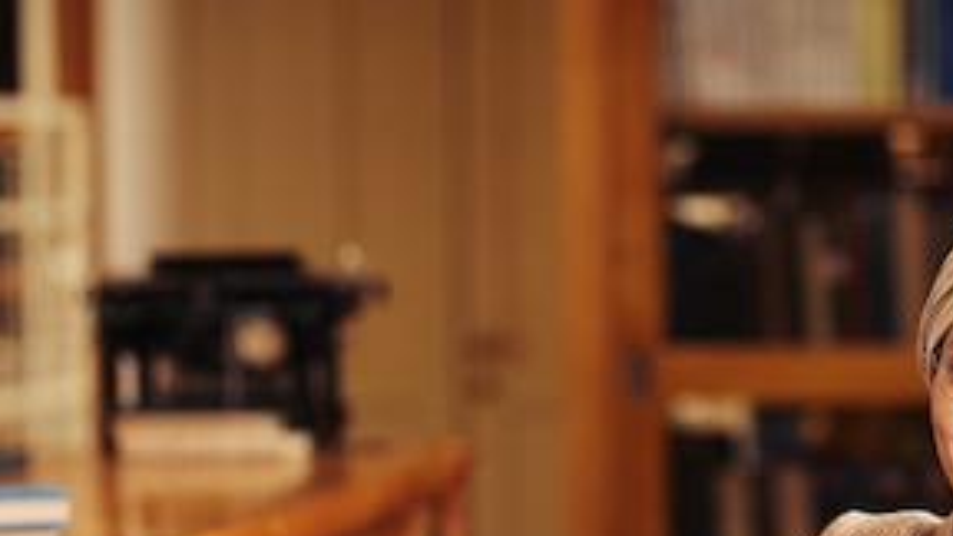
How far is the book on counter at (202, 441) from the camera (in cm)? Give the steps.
Edge pixels: (112, 434), (316, 444)
True size ≈ 26.6 cm
Size in the image = sqrt((316 - 112)^2 + (444 - 434)^2) = 204 px
Focal length ≈ 3550 px
Depth = focal length * true size / size in the image = 3550 * 26.6 / 204 = 462.9 cm
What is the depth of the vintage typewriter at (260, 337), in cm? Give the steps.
Edge pixels: (105, 408), (387, 286)
True size ≈ 41.7 cm
Size in the image = sqrt((387 - 105)^2 + (408 - 286)^2) = 307 px
Depth = focal length * true size / size in the image = 3550 * 41.7 / 307 = 482.2 cm
